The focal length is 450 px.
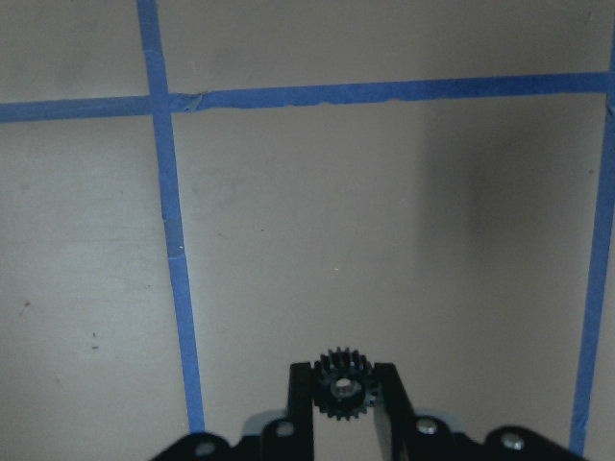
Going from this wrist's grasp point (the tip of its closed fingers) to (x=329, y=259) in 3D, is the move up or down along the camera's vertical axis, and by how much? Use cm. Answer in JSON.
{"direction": "up", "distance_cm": 4.1}

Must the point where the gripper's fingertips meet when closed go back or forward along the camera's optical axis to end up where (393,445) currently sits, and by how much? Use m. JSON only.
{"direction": "back", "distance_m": 0.052}

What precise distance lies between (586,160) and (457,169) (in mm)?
69

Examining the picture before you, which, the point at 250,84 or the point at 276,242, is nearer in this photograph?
the point at 250,84

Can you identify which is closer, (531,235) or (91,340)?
(531,235)

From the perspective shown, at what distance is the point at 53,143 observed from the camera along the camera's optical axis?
0.243m

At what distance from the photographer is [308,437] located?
110mm

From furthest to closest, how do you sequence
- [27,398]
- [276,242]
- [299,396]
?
[27,398], [276,242], [299,396]

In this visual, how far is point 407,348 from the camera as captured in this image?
0.268 m

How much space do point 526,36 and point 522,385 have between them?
0.200 meters

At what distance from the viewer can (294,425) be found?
0.115 m

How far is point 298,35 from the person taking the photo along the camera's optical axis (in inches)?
8.95

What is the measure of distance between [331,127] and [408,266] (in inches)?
3.54

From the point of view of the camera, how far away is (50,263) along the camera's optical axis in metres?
0.260

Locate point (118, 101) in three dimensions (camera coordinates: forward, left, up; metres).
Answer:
(0.237, 0.101, 0.069)

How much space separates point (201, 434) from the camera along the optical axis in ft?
0.362

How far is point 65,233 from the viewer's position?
0.256 metres

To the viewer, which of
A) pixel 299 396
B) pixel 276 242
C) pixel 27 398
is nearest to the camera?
pixel 299 396

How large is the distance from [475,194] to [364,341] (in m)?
0.106

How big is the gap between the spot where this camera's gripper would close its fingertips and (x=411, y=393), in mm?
133

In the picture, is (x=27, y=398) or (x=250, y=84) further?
(x=27, y=398)

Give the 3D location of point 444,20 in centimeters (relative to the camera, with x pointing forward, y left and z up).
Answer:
(22.4, -6.8, 10.5)

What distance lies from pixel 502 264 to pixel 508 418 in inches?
4.01

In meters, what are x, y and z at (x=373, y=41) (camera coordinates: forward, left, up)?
(0.227, -0.032, 0.096)

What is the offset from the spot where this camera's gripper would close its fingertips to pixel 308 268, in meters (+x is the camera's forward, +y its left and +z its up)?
(0.098, 0.012, 0.036)

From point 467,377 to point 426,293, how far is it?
6.2 cm

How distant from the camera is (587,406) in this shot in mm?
275
